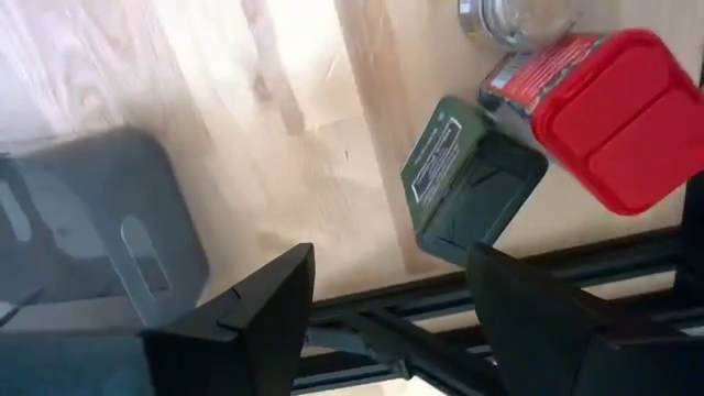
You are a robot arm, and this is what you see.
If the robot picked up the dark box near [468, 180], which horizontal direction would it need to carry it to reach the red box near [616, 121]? Right.
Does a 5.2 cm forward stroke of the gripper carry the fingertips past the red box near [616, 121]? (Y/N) Y.
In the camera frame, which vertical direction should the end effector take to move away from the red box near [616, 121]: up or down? Down.
